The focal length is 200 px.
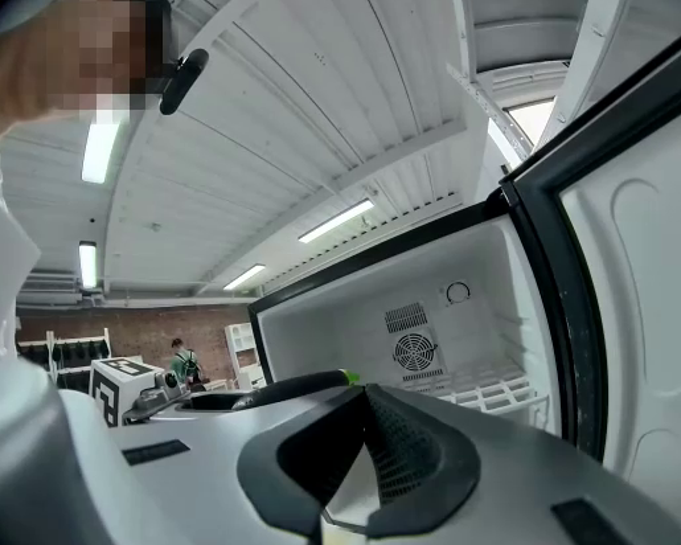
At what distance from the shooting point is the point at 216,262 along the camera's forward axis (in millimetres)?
3394

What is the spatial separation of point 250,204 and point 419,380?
8.594 ft

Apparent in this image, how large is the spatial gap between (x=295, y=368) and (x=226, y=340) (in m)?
4.829

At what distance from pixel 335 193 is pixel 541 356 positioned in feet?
7.806

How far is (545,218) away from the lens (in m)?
0.099

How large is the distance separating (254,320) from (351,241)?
3.792 m

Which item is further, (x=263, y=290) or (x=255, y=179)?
(x=263, y=290)

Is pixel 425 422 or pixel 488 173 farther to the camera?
pixel 488 173

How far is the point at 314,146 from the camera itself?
5.938ft

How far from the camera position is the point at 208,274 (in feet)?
12.036

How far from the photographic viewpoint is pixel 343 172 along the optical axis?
2276 millimetres

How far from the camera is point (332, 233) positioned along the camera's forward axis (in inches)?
137.99

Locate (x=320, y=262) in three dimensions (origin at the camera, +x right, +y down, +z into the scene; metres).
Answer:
(-0.426, -0.213, 4.281)

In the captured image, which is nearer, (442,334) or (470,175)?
(442,334)

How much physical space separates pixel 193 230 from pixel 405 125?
9.425 ft

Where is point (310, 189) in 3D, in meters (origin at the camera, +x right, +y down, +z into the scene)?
(-0.393, -1.037, 2.439)

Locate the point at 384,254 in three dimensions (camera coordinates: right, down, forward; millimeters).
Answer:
(48, -20, 219)

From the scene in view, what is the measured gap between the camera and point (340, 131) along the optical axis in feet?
5.613

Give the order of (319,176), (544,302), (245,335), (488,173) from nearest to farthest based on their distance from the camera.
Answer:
(544,302)
(319,176)
(488,173)
(245,335)

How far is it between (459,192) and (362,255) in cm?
397.7

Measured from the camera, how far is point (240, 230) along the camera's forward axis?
281.5 cm

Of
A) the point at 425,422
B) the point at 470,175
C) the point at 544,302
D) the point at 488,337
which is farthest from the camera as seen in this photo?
the point at 470,175

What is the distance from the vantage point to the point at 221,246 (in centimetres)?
303.1
